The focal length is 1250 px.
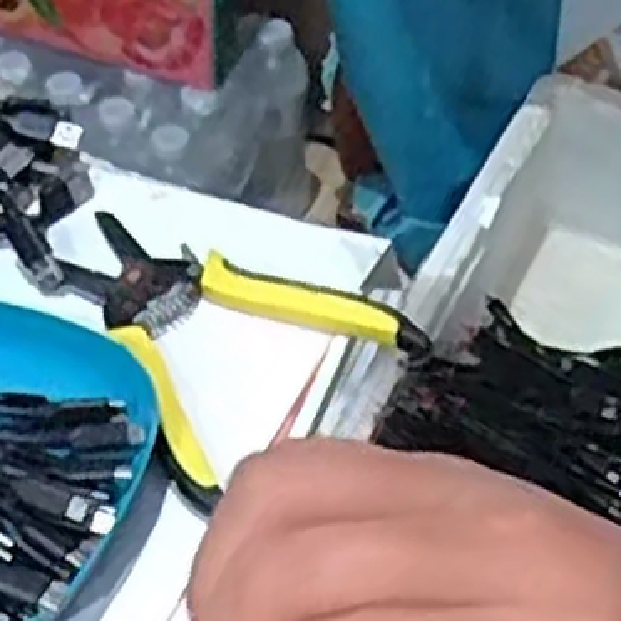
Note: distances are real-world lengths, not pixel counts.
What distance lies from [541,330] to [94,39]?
0.440 m

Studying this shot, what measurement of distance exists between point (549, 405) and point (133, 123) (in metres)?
0.464

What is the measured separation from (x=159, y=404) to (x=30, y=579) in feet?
0.296

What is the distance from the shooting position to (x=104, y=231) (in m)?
0.554

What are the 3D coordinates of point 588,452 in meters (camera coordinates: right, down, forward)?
(0.163, 0.084, 0.744)

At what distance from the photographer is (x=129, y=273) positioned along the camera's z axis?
52.8 centimetres

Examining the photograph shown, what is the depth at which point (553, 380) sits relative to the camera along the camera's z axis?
0.774 meters

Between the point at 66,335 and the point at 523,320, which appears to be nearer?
the point at 66,335

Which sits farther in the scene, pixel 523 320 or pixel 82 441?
pixel 523 320

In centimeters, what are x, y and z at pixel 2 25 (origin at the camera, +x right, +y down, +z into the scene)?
(-26.8, -24.8, 107.6)

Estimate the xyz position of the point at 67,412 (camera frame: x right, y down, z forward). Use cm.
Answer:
(-9.2, 3.9, 46.8)

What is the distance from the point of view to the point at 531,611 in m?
0.210

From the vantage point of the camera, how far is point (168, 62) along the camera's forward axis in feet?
3.407

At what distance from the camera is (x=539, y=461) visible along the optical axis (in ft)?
2.440

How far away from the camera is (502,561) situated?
214 mm

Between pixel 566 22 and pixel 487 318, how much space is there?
21.7 cm

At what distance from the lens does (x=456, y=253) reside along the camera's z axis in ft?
2.745

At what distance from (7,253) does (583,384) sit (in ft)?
1.273

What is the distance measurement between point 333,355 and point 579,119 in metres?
0.492

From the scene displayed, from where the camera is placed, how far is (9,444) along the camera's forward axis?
0.452 meters

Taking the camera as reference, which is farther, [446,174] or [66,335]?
[446,174]
